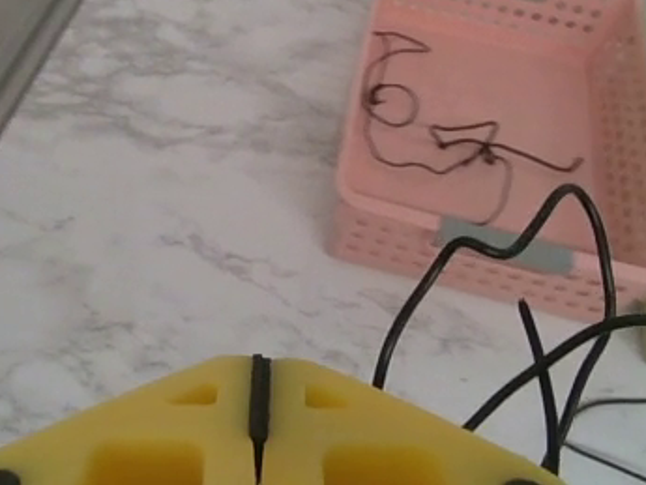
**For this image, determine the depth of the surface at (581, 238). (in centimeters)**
55.1

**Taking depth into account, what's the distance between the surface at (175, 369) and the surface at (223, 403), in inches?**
15.5

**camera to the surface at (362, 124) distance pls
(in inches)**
22.6

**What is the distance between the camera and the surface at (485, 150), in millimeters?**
580

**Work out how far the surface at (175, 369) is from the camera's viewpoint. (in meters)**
0.461

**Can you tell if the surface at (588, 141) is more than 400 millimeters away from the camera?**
yes

